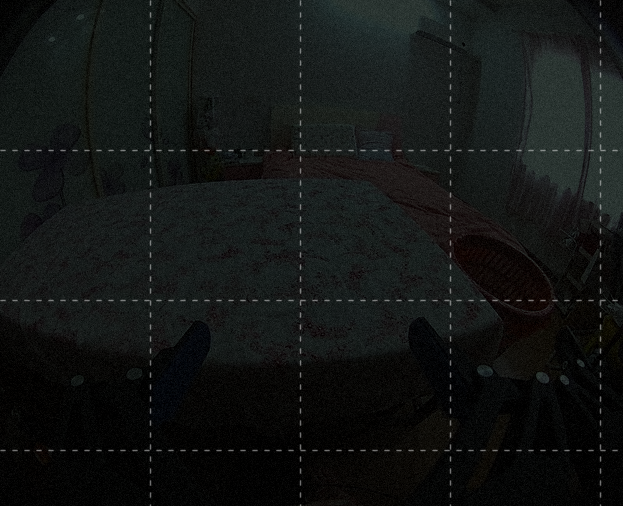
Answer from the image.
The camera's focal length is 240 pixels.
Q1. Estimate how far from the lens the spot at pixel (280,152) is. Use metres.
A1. 2.162m.

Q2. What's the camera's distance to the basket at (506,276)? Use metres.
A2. 0.451m.

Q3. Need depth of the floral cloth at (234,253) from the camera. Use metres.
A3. 0.342m.

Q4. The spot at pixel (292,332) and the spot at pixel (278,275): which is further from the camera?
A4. The spot at pixel (278,275).

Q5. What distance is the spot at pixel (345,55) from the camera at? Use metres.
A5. 1.948m.

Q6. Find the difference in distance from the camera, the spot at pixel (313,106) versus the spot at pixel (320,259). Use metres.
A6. 1.842m.

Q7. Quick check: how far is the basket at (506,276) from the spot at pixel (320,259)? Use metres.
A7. 0.490m.

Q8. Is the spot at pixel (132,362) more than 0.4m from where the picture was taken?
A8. No.

